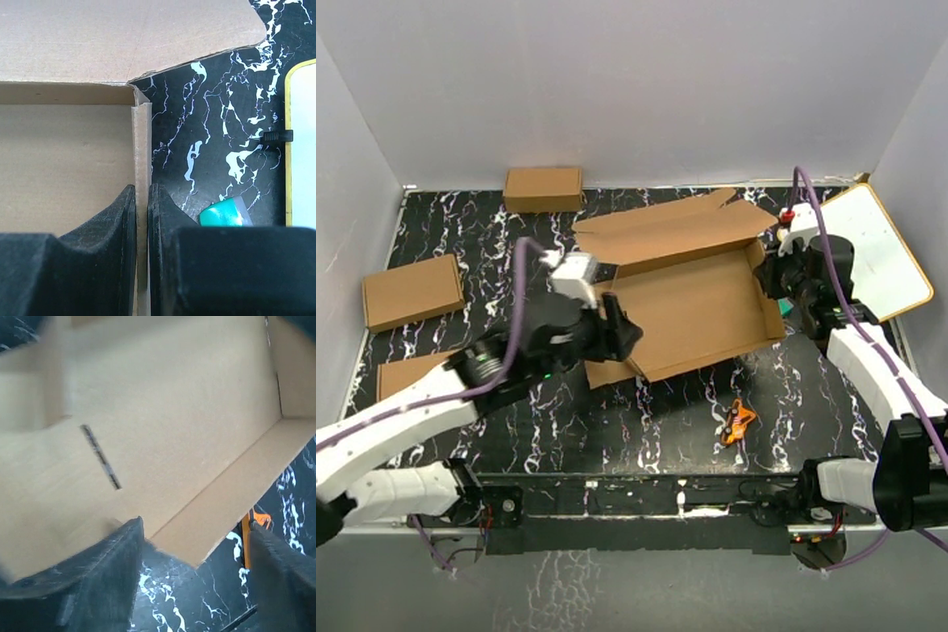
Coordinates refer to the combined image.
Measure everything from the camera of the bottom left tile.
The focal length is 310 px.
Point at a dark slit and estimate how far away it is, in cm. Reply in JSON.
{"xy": [101, 457], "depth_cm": 24.4}
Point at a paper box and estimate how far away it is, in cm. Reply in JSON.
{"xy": [172, 402], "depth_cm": 28.4}
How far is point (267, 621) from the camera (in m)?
0.108
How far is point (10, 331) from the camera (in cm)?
34.8
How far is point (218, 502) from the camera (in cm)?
31.0
